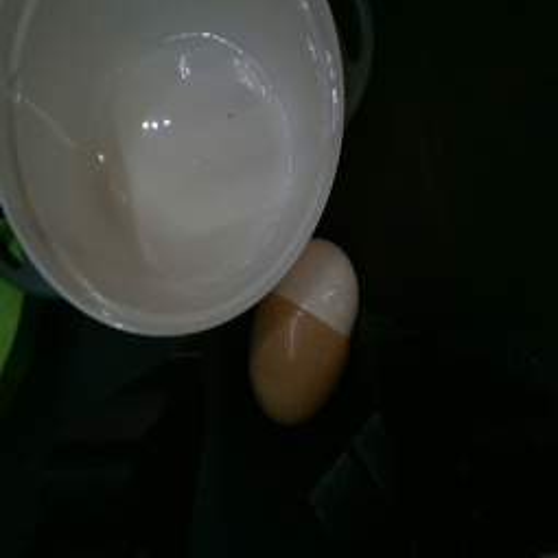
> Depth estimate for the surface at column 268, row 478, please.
~168 mm
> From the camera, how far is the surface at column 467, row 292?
~171 mm
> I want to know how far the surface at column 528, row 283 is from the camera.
~173 mm
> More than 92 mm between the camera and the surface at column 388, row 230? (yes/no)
yes
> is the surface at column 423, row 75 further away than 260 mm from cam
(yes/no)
no
